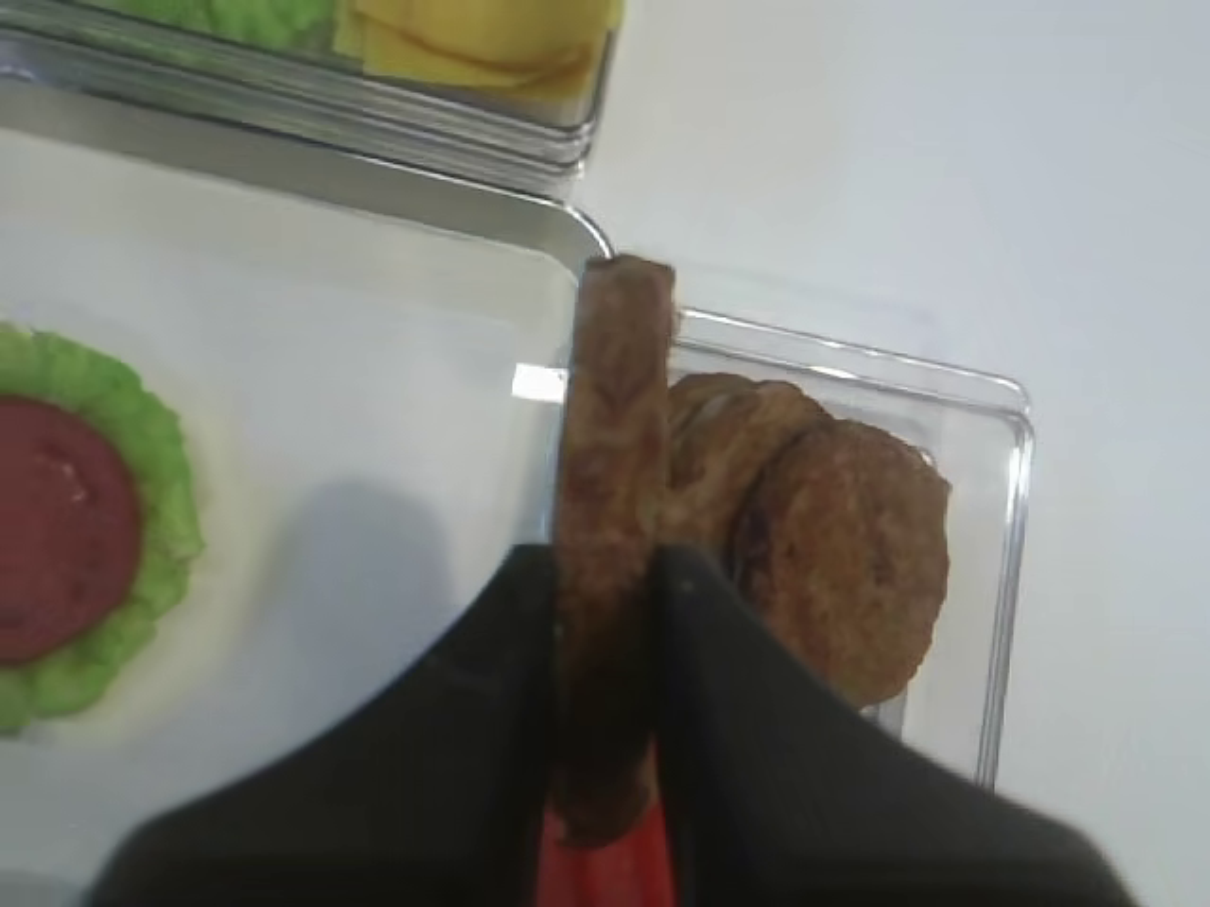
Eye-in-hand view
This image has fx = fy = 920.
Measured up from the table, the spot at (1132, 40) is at 0.0 centimetres.
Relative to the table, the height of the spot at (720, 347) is 3.8 centimetres.
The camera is 31.2 centimetres above the table.
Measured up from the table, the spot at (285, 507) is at 0.0 centimetres.
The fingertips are 18.8 centimetres off the table.
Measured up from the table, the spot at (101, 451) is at 3.2 centimetres.
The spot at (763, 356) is 3.2 centimetres above the table.
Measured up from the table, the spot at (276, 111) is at 3.4 centimetres.
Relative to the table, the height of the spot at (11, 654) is 3.0 centimetres.
